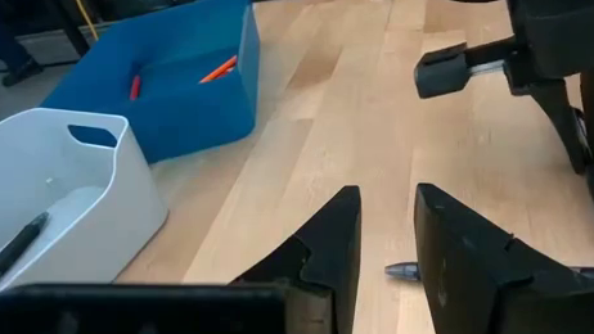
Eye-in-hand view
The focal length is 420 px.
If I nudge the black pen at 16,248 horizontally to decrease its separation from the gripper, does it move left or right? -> right
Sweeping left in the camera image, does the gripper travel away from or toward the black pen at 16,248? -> toward
